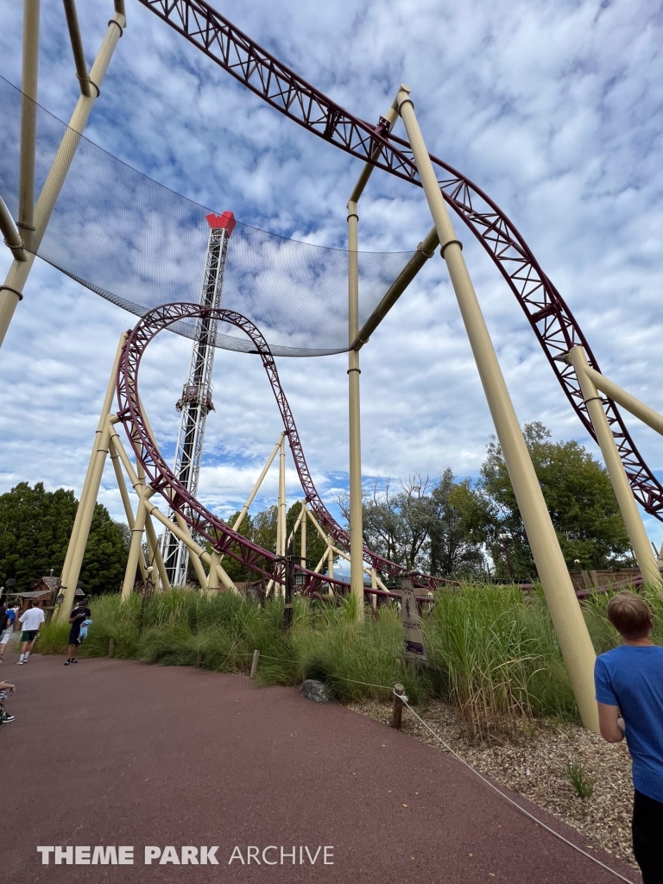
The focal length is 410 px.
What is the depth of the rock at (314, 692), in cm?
475.4
